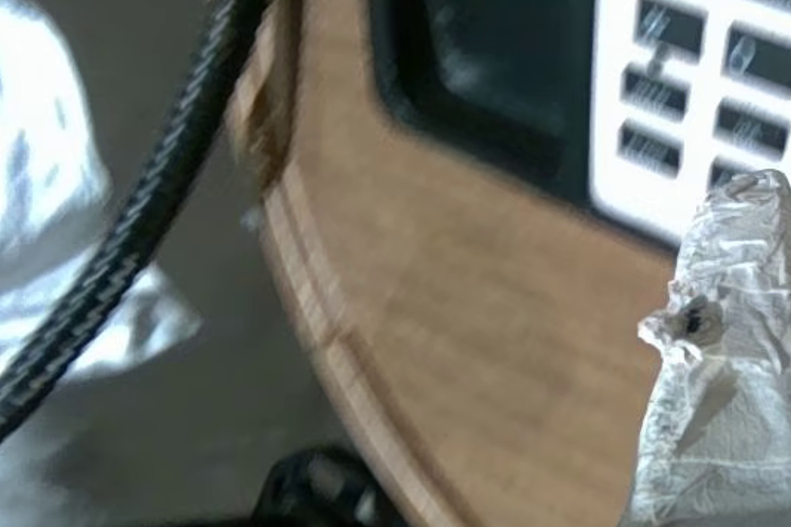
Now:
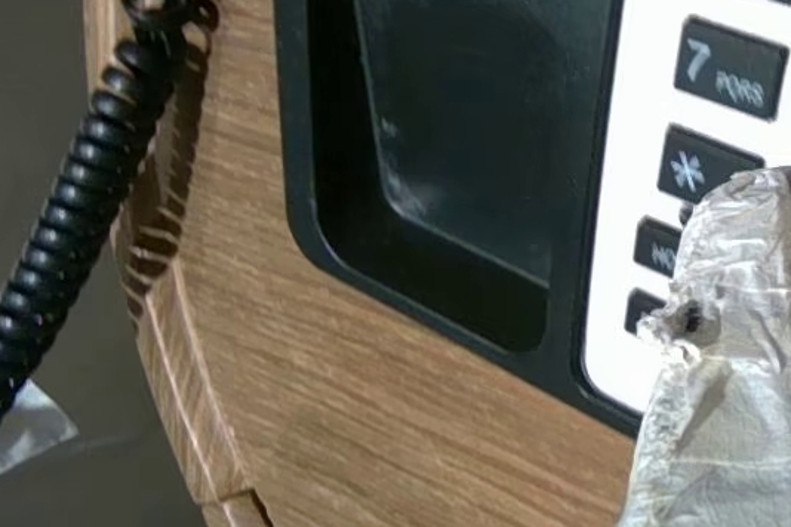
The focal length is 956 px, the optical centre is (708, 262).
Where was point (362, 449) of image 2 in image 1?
[436, 292]
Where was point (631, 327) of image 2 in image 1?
[624, 153]
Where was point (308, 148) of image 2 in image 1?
[385, 33]
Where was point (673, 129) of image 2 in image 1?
out of view
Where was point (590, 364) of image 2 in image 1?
[596, 186]
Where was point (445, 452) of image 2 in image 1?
[500, 289]
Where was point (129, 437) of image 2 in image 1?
[242, 338]
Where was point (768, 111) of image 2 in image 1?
out of view
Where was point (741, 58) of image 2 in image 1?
out of view
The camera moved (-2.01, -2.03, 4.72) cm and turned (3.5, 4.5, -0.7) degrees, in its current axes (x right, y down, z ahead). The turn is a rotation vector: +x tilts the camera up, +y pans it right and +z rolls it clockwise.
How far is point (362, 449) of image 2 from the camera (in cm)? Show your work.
Match in image 1: (436, 292)
Lens distortion: small
Corrected for the turn = (436, 292) rotated by (-3.5, -4.5, 0.7) degrees = (351, 348)
Disparity in y = 348 - 449 = -101 px
Pixels from centre = 348 - 262 = 86 px
Depth = (focal length · move down - pixels from centre · move ahead) / disparity = (956 · (-2.03) - 86 · 4.72) / (-101) = (-1940.68 - 405.92) / (-101) = -2346.6 / (-101) = 23.2 cm
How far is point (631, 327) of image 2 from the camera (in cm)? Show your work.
Match in image 1: (624, 153)
Lens distortion: small
Corrected for the turn = (624, 153) rotated by (-3.5, -4.5, 0.7) degrees = (549, 210)
Disparity in y = 210 - 327 = -117 px
Pixels from centre = 210 - 262 = -52 px
Depth = (focal length · move down - pixels from centre · move ahead) / disparity = (956 · (-2.03) - (-52) · 4.72) / (-117) = (-1940.68 - (-245.44)) / (-117) = -1695.24 / (-117) = 14.5 cm
